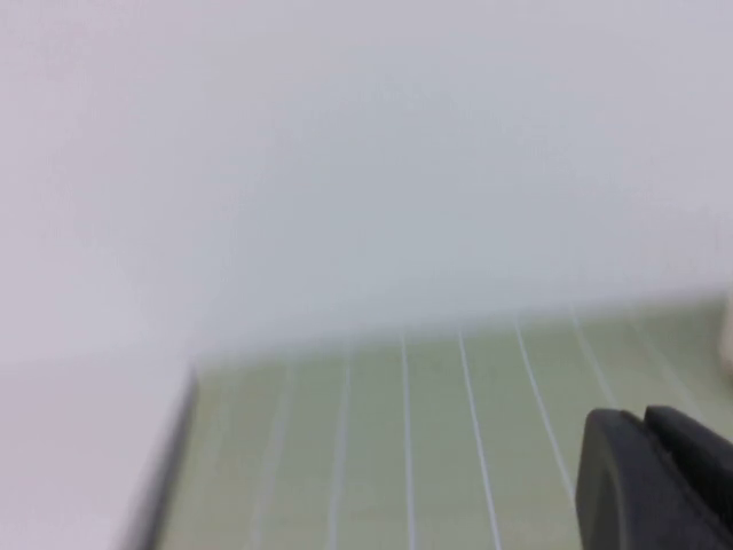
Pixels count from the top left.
> If I drew a straight line from point <143, 123> to point <686, 84>, how long would it be in inches? Leave out the unit.
16.0
> Judging from the image, how far is point <363, 413> from point <135, 393> in inches? Leave out the unit.
8.4
> does point <534, 77> exceed 10 in in distance from the camera
Yep.
> How far is it from point <368, 214> over to point <534, 77> in inches? Leave out the unit.
6.4
> Would point <686, 84> be more than 50 in from the camera in this shot?
Nope.
> I want to know how far point <363, 413> is from the camera. I need it in inches. Leave out the unit.
21.0
> What's the distance to point <368, 214> from the camera position in inches? Leave out the unit.
22.2
> how far away is point <486, 370> from the camera in this shot
I need it in inches. Leave out the unit.
22.2
